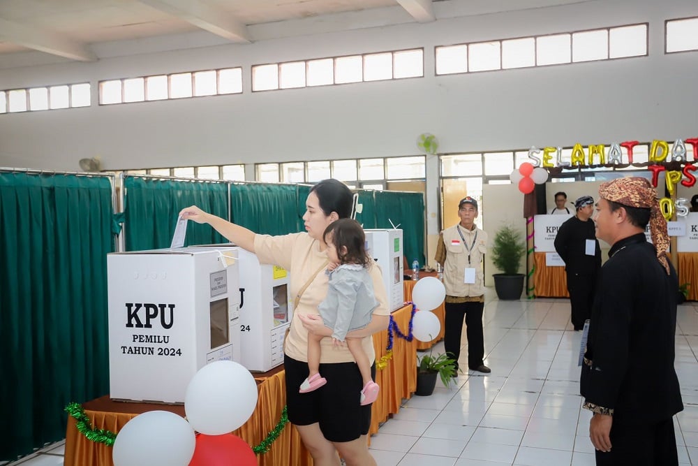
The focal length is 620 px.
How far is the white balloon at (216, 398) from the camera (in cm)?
209.6
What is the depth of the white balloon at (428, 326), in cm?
479.3
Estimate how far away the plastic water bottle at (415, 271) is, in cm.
683.2
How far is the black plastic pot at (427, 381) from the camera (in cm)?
514.8
